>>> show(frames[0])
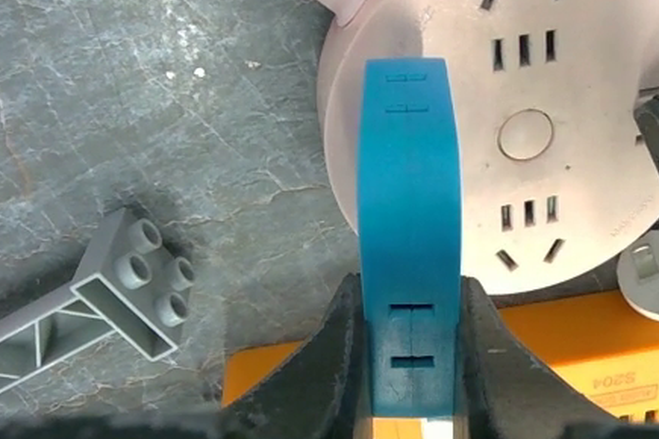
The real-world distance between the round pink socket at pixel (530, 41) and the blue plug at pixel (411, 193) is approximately 6.6 cm.
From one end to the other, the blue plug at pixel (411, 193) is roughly 6.8 cm.
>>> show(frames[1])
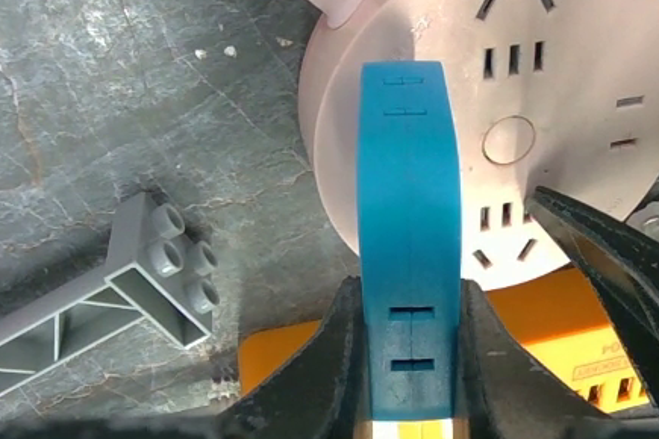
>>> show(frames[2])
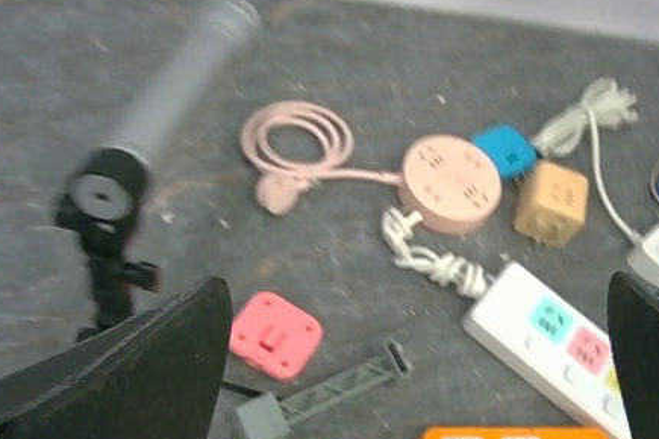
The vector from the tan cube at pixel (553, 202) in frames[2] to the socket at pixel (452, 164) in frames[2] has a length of 10.7 cm.
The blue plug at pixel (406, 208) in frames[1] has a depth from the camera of 10.1 cm.
